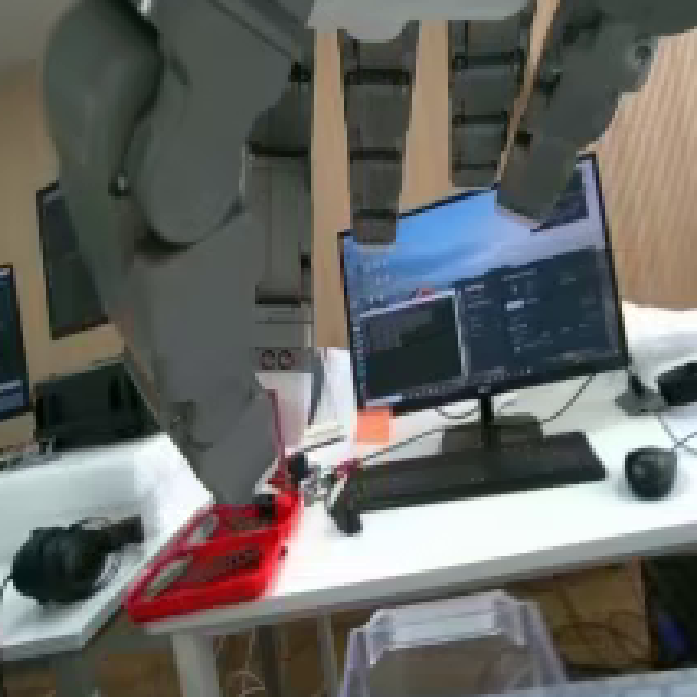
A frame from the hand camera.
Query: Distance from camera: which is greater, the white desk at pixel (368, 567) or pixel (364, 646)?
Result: the white desk at pixel (368, 567)
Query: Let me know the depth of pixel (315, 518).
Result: 80.4 centimetres
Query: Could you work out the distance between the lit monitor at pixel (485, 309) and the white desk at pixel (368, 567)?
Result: 50.0 centimetres
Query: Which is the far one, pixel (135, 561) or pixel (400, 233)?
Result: pixel (400, 233)
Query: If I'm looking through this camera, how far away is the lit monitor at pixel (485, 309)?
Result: 92.8 centimetres
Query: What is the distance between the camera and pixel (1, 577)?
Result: 87.6 centimetres
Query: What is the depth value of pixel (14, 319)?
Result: 141.4 centimetres
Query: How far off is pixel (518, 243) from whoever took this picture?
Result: 91.4 centimetres
